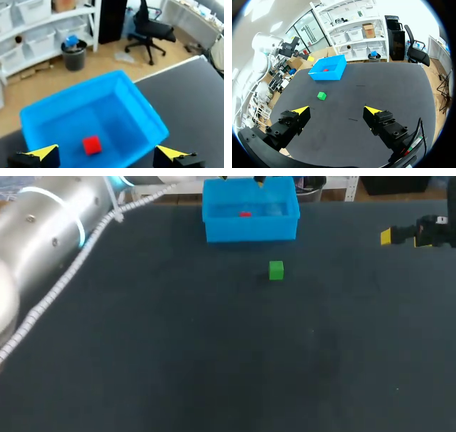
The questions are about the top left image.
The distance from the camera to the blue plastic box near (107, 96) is 31.9 centimeters.
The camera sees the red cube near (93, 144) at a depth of 22.9 centimeters.
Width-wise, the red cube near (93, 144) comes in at 3.0 centimeters.
